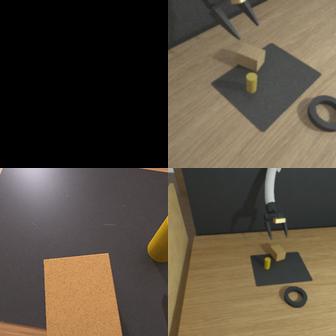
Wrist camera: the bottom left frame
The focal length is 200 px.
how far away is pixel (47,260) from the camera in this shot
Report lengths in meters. Approximately 0.187m
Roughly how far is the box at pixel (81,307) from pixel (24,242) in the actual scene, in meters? Approximately 0.130m
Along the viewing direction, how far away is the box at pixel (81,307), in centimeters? Approximately 16.9cm
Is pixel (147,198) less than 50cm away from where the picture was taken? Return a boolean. True
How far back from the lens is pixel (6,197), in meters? Approximately 0.288m
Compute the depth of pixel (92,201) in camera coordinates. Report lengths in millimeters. Approximately 285mm
